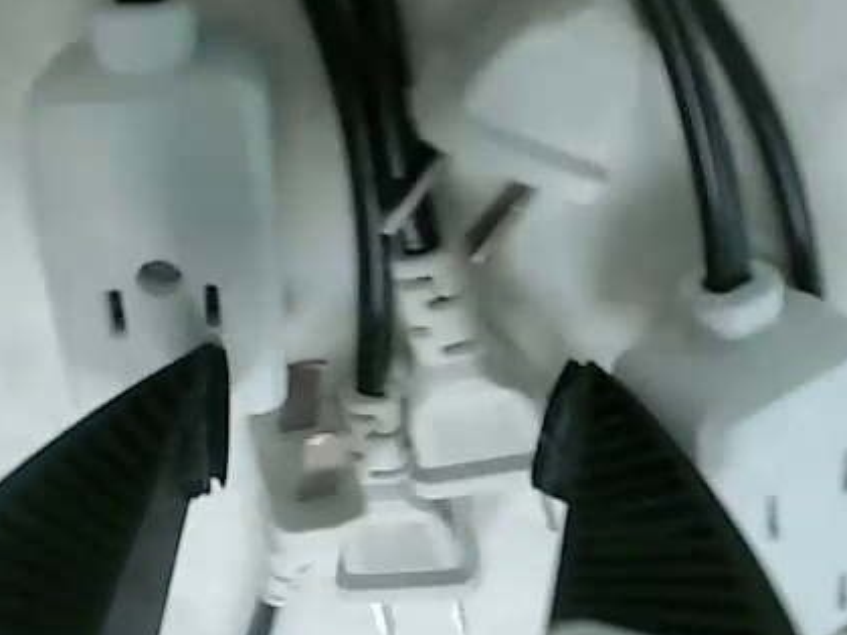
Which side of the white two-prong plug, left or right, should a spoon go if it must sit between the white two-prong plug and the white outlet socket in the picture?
Left.

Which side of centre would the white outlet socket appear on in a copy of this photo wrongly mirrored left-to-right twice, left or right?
Left.

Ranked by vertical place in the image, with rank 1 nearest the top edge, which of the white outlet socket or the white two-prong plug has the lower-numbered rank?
The white outlet socket.

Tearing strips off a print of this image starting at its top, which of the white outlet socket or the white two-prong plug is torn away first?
The white outlet socket.

